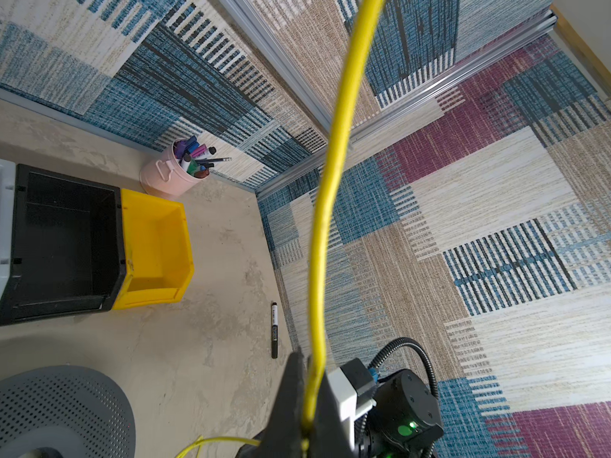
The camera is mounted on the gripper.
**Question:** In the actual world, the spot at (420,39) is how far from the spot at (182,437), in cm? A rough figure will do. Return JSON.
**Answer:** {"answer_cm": 90}

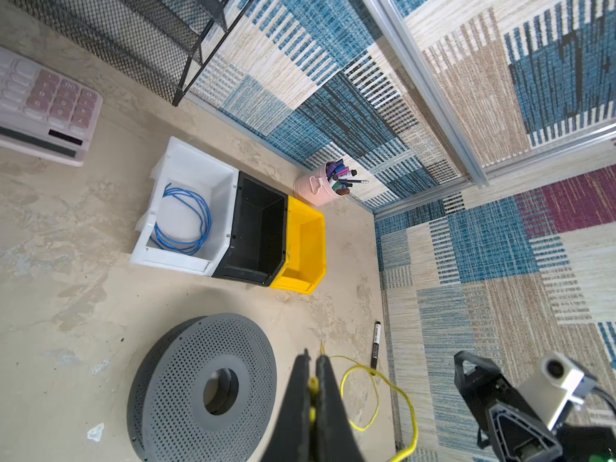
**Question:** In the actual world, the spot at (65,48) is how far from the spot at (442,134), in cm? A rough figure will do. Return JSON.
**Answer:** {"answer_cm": 79}

